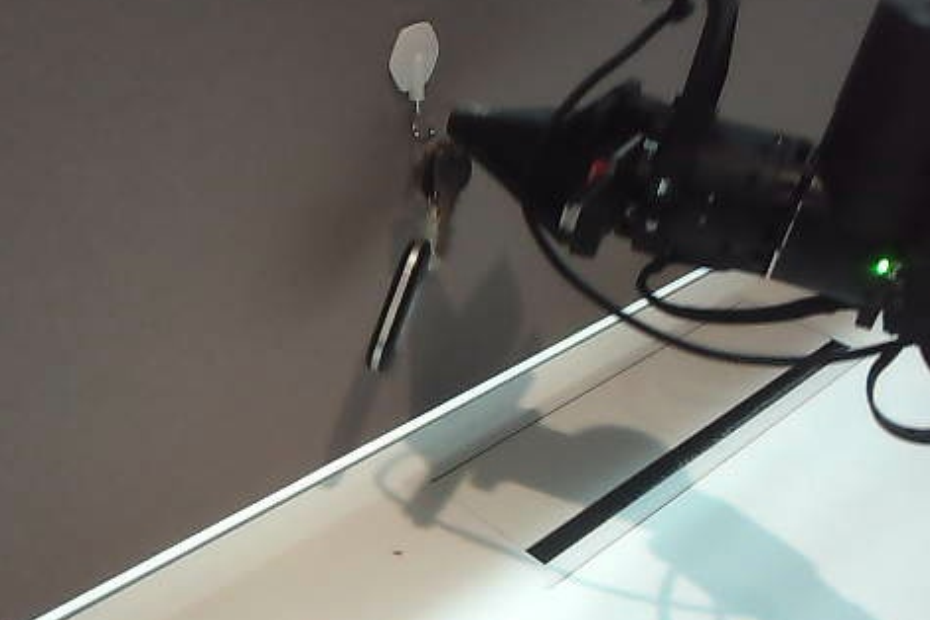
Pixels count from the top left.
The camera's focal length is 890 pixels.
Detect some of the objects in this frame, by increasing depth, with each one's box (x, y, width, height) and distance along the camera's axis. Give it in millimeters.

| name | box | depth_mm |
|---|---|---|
| white adhesive wall hook | [389, 22, 49, 116] | 430 |
| black key fob | [367, 239, 65, 132] | 501 |

